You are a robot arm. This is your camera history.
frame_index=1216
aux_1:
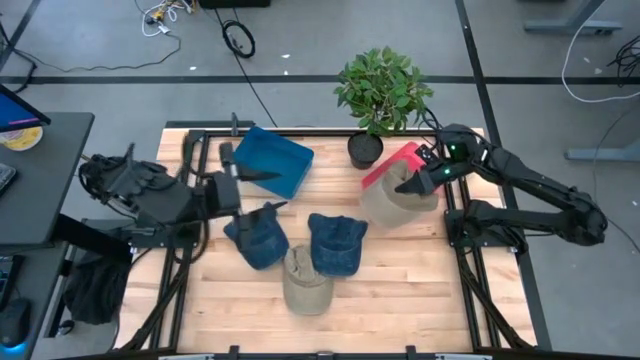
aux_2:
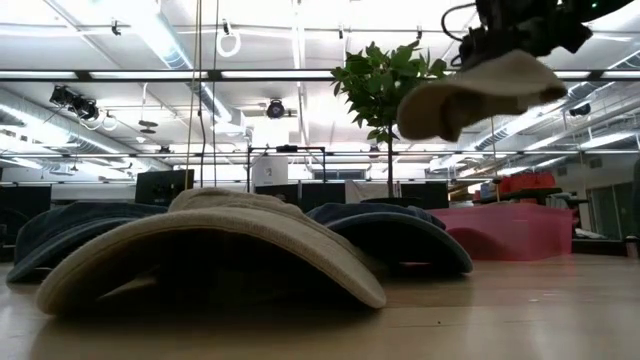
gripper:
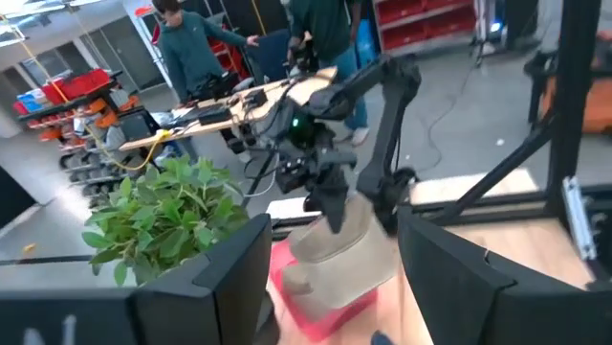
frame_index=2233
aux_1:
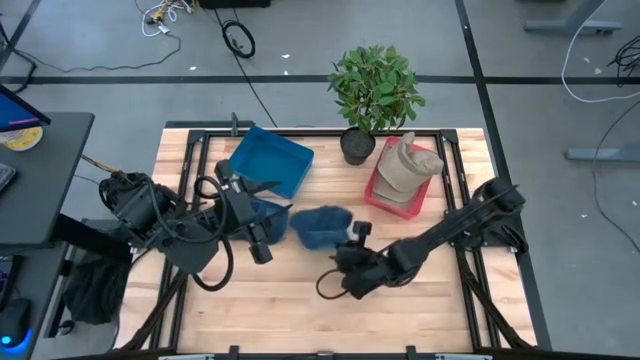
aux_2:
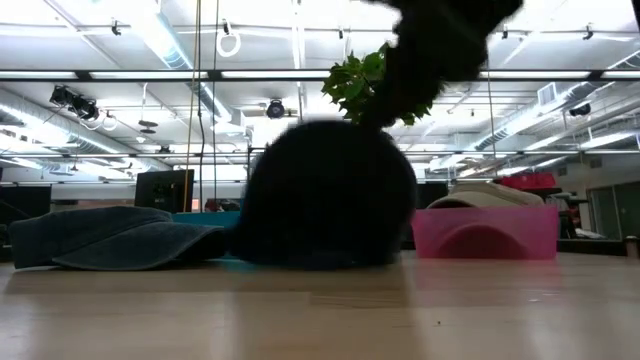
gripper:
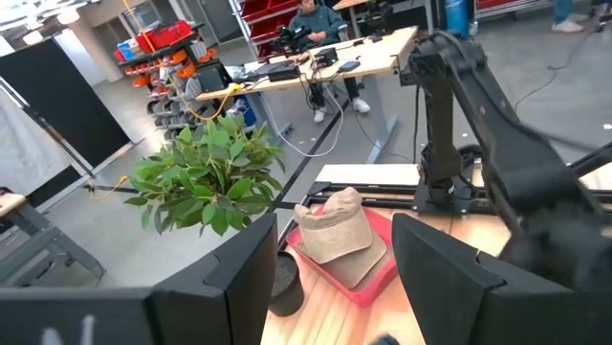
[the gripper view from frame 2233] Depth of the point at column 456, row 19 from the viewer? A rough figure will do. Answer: approx. 3.9 m
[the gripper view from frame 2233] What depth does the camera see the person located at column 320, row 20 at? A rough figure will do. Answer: approx. 2.9 m
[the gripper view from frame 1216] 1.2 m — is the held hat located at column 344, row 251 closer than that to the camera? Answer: yes
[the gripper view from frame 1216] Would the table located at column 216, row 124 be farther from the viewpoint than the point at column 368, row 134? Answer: no
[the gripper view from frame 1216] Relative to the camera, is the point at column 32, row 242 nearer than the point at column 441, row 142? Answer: no
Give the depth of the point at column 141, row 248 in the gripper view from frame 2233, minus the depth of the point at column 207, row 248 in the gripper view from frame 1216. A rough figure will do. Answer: 2.2 m
